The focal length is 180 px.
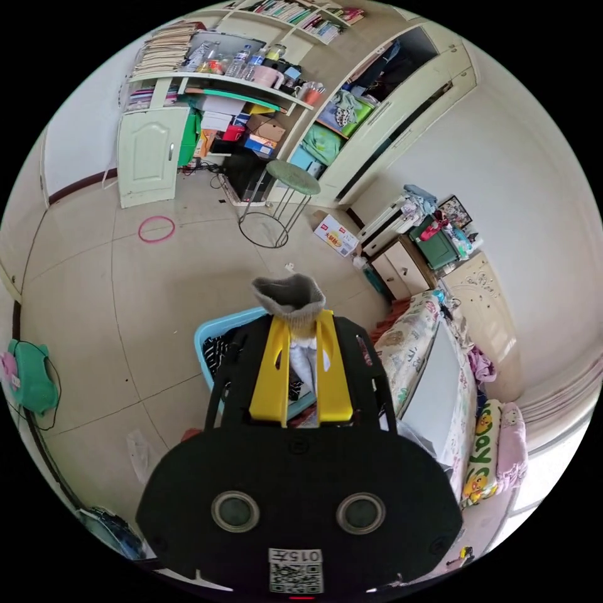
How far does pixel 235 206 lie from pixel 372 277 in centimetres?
140.8

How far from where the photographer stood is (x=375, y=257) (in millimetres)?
1629

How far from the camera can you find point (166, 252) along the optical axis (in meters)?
0.797

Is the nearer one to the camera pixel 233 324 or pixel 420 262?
pixel 233 324

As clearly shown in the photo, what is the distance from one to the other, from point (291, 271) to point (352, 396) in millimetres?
1175

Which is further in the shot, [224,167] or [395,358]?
[224,167]

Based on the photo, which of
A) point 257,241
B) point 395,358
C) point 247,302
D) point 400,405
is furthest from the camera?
point 257,241

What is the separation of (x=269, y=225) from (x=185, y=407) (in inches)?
52.09

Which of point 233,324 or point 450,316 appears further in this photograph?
point 450,316

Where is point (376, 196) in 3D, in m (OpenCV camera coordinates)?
(0.917, -1.392, 1.852)

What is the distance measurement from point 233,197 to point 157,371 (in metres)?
1.334

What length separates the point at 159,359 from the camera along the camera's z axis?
0.593 meters

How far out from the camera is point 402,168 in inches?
58.83

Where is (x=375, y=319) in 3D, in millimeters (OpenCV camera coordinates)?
(627, 110, 1468)

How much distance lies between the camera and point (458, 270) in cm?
140.5

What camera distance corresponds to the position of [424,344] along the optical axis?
82.2cm

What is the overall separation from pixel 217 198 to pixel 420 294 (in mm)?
1902

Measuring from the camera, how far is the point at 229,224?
3.628ft

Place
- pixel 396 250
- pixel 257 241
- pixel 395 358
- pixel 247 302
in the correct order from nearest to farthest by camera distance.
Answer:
pixel 395 358 → pixel 247 302 → pixel 257 241 → pixel 396 250

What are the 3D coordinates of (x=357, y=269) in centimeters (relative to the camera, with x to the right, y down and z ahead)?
(52.3, -36.4, 166.2)

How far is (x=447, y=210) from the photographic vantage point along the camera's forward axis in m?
1.333

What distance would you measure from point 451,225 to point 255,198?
1.815 metres

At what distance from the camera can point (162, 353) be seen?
61.4 cm
